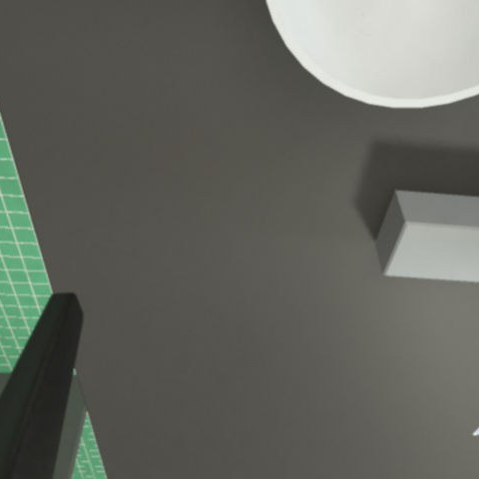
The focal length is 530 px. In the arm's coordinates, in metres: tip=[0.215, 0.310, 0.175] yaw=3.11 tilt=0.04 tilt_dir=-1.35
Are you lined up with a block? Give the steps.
Block: at (468, 238)
Going straight down, the gripper lands at: (270, 81)
Gap right in the image ~ 0.089 m
Gap up in the image ~ -0.064 m
Image right, in the arm's axes = (cos(yaw), sin(yaw)) = (cos(3.11), sin(3.11)) = (-1.000, 0.032)
Image up, in the arm's axes = (-sin(yaw), cos(yaw)) = (-0.032, -1.000)
Move = gap right * image right + gap up * image up = 0.089 * (-1.000, 0.032) + (-0.064) * (-0.032, -1.000) = (-0.087, 0.067) m
New position = tip + move = (0.215, 0.310) + (-0.087, 0.067) = (0.128, 0.377) m
Distance to move = sqrt((-0.087)**2 + 0.067**2) = 0.110 m
Lined up (within 0.02 m)? 0.110 >= 0.02, so no
